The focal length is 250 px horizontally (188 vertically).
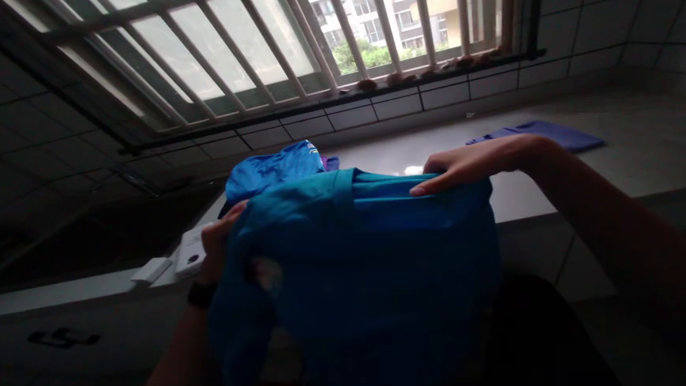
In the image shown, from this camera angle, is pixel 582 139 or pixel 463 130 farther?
pixel 463 130

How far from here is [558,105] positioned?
607mm

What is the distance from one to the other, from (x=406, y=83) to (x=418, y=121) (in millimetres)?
159

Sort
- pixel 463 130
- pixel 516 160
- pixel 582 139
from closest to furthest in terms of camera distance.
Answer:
pixel 516 160, pixel 582 139, pixel 463 130

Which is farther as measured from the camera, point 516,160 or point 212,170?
point 212,170

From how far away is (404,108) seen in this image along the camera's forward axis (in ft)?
2.389

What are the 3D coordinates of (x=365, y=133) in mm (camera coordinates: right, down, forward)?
(73, -258, 789)

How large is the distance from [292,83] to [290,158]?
325 mm

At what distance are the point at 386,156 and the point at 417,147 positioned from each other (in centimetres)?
10.2

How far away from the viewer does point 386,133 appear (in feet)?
2.562

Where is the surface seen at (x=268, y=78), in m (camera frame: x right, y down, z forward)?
(-0.225, -0.457, 0.738)

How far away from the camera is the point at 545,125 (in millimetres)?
522

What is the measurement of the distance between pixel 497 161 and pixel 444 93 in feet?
2.032

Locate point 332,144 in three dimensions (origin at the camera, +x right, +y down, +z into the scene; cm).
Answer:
(-3.4, -20.5, 79.3)

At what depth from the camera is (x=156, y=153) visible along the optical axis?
891 millimetres

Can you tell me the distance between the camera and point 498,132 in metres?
0.565

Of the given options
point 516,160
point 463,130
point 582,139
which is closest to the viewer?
point 516,160

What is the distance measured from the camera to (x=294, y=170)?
0.562 m

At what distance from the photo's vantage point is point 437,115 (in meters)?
0.730

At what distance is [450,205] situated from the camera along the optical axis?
0.747 feet

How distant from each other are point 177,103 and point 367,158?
0.606m

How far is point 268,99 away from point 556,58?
0.845 metres

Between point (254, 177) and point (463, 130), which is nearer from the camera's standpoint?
point (254, 177)
